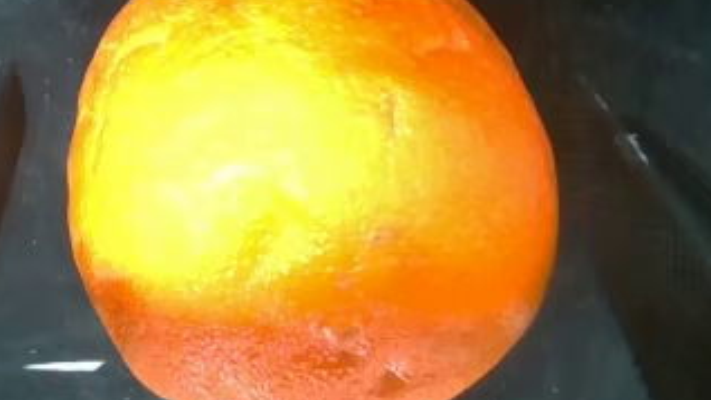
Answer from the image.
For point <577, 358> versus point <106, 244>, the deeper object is point <577, 358>.
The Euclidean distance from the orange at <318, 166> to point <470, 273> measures 1 inch.
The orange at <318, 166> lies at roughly 3 inches from the camera.
